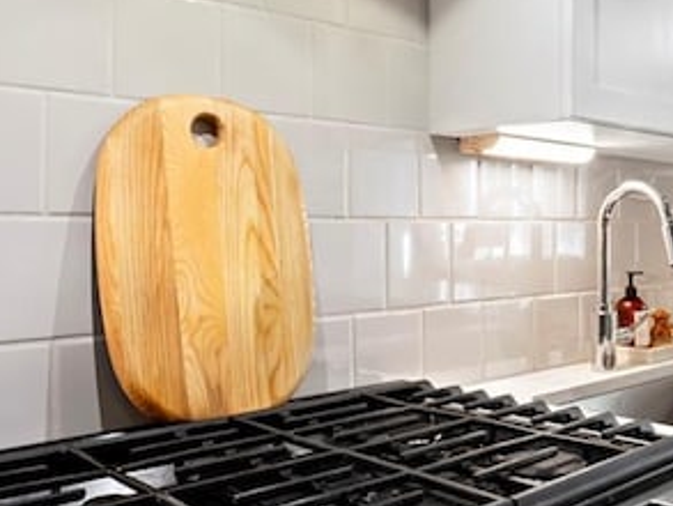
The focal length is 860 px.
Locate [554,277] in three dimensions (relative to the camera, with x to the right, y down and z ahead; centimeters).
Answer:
(44, 5, 169)

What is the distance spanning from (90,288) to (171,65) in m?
0.31

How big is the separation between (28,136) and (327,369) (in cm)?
55

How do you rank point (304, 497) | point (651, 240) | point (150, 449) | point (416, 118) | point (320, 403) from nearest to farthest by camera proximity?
point (304, 497) → point (150, 449) → point (320, 403) → point (416, 118) → point (651, 240)

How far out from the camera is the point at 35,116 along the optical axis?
1.09 m

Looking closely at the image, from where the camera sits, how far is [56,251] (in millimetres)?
1110

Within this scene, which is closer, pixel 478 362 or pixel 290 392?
pixel 290 392

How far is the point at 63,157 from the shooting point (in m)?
1.11

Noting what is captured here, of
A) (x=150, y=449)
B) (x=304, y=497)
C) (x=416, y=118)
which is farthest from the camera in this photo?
(x=416, y=118)

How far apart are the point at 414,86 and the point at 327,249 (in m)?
0.33

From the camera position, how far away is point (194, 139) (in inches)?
46.4

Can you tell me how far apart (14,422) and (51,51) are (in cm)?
45

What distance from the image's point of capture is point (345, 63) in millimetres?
1372

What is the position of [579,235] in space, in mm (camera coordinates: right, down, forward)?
(509, -35, 1744)

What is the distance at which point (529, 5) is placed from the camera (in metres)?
1.28

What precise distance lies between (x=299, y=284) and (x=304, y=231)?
0.08m

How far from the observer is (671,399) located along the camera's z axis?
1754mm

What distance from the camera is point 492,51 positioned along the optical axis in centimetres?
135

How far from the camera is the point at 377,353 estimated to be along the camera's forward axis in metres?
1.42

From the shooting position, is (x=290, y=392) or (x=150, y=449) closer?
(x=150, y=449)

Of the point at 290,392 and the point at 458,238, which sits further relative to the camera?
the point at 458,238

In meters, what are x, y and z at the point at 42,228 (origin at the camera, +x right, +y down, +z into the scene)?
(-0.35, -0.03, 1.10)

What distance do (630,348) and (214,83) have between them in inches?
38.4
